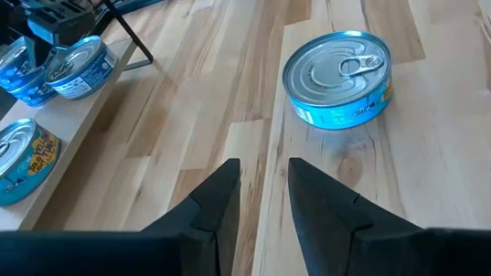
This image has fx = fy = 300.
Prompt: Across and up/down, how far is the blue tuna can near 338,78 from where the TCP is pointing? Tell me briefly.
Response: You'd go 7 cm right and 1 cm up.

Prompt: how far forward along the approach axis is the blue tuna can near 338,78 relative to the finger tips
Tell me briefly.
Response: Roughly 13 cm ahead of the tips.

